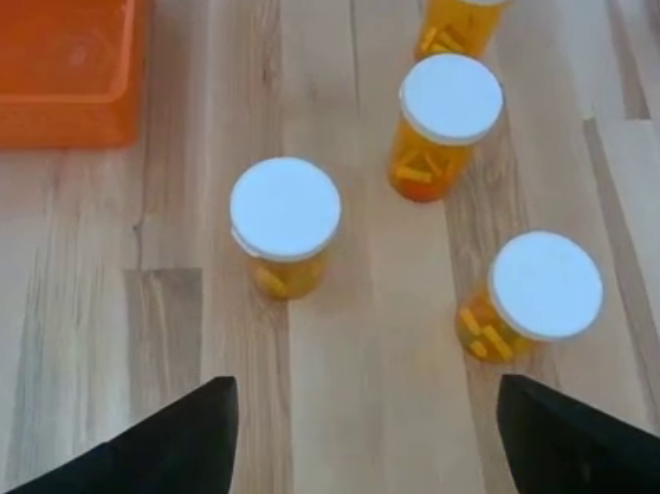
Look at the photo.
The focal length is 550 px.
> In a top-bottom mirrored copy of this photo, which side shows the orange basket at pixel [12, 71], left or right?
Left.
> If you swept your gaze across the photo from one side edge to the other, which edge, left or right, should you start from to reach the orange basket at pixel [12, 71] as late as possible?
Right.
